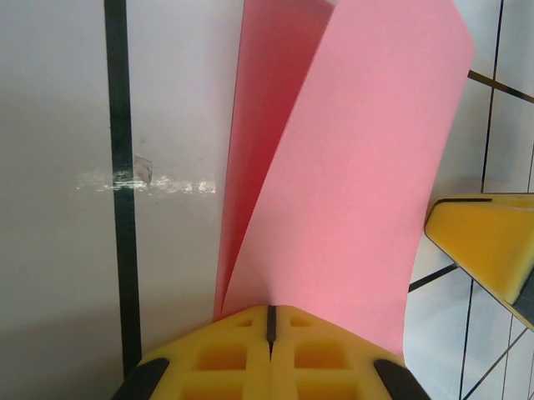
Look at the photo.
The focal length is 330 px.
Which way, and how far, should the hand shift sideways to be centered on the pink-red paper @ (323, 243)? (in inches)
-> 0.7 in to the right.
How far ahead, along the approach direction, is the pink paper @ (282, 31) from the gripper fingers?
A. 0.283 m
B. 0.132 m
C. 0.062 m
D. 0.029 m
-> D
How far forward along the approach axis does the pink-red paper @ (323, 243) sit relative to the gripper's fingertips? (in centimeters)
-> 2.0 cm.
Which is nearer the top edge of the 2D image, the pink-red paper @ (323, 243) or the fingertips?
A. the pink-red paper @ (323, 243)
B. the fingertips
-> A
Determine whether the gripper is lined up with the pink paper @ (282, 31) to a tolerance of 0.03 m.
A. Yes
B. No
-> B
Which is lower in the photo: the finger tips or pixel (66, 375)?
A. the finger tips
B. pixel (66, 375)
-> B
